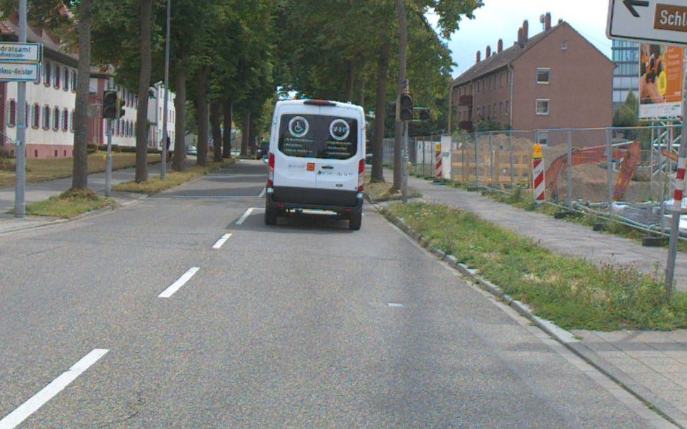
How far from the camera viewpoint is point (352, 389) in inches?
295

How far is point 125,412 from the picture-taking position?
667cm

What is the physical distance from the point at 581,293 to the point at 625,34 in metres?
2.62

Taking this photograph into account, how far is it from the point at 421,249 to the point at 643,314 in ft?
31.5

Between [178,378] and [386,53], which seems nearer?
[178,378]

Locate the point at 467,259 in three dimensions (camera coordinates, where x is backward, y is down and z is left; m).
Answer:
(-16.57, 0.62, -1.81)

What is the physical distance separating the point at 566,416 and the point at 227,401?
81.7 inches

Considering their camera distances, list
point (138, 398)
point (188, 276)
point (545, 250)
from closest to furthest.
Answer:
point (138, 398)
point (188, 276)
point (545, 250)

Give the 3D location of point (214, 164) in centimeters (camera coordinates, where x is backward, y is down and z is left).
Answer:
(-6948, -296, 790)

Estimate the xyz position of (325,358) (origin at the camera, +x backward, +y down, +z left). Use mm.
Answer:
(-8605, 1028, 137)

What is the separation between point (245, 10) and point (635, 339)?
5559cm

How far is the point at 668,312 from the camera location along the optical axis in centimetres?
1055

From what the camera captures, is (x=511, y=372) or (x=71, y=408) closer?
(x=71, y=408)

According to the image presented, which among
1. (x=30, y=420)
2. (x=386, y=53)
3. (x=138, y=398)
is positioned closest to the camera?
(x=30, y=420)

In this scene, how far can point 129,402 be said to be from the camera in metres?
6.92

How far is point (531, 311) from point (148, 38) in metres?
30.1

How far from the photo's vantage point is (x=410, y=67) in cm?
4429

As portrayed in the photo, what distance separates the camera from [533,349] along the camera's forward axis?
9365 millimetres

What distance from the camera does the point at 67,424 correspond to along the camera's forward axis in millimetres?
6349

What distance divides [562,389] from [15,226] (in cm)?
1558

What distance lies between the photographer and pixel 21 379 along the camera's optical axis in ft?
24.3

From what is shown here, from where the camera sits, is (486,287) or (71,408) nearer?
(71,408)

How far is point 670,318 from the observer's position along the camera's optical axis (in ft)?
34.5
